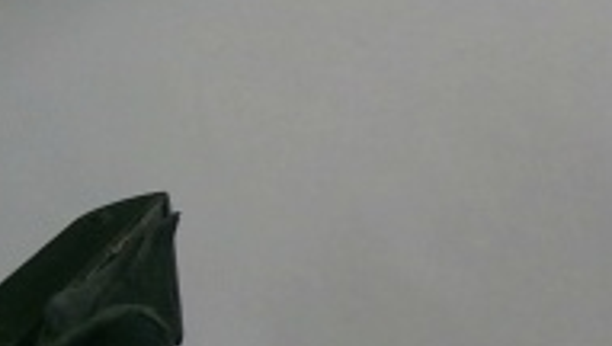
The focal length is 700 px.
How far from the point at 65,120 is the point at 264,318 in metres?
0.118

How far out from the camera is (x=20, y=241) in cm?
24.0

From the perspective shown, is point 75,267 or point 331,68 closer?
point 75,267

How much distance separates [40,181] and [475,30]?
6.70 inches

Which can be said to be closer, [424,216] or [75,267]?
[75,267]

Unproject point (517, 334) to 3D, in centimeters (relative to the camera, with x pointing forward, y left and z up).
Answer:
(19.1, -6.0, -4.6)

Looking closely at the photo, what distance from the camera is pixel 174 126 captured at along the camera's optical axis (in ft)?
0.863

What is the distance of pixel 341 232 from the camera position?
0.731 feet

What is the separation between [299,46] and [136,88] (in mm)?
65

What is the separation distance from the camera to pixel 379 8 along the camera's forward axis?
28.8 cm

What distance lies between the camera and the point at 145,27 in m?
0.301

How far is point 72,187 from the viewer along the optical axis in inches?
9.92

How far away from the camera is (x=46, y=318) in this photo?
0.072 metres

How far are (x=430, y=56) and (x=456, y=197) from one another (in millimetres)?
68

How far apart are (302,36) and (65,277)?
217 mm

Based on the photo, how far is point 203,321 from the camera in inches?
8.33

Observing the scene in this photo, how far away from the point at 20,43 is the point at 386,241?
181mm

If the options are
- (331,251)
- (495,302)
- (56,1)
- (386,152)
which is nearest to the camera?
(495,302)

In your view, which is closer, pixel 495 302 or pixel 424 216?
pixel 495 302

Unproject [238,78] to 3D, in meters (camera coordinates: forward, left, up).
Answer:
(0.274, 0.025, 0.036)

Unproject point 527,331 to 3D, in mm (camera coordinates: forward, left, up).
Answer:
(192, -63, -45)

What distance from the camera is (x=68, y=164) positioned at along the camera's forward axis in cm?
25.9

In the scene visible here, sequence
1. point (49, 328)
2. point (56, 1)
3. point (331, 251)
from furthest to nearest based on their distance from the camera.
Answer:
point (56, 1), point (331, 251), point (49, 328)
